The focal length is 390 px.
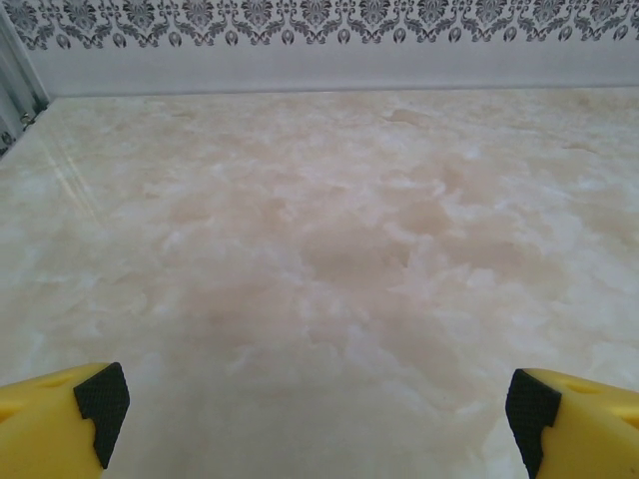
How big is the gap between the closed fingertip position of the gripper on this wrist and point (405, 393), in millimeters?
120

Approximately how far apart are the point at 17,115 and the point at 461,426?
0.508 metres

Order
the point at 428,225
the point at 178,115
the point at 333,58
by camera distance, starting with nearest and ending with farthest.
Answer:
the point at 428,225 → the point at 178,115 → the point at 333,58

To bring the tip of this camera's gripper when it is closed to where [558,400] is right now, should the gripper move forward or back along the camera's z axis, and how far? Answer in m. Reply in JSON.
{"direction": "back", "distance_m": 0.018}

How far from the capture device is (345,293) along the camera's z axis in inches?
9.43

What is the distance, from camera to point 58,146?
0.358 m

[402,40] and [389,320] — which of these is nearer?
[389,320]

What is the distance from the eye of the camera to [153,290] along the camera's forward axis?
0.799ft

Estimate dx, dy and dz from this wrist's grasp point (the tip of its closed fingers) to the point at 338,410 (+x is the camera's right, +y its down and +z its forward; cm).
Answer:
(1.2, 4.8, 9.8)

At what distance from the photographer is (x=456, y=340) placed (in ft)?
0.711

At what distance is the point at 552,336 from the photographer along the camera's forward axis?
0.217 meters

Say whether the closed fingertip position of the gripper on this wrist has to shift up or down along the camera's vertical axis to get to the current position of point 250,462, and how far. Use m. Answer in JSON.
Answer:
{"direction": "down", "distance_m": 0.065}

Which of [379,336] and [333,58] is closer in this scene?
[379,336]

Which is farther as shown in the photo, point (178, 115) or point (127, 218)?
point (178, 115)

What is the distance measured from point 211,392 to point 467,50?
0.414 m

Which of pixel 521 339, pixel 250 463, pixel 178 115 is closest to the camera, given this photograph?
pixel 250 463

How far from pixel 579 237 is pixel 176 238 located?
0.921ft

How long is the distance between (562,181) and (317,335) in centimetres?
24.1

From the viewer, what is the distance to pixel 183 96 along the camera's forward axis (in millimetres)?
422

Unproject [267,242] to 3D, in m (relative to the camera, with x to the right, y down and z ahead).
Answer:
(-0.031, 0.000, 0.270)

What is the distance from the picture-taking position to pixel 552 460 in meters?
0.078

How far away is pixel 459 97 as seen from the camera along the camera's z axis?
0.409m

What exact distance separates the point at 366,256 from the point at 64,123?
335 millimetres

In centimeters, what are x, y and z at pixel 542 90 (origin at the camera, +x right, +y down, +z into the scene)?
(24.8, -16.5, 41.9)

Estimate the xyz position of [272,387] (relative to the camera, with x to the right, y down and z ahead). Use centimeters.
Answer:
(-2.1, 7.4, 20.0)

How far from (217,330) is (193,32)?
325mm

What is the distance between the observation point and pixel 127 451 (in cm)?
18.0
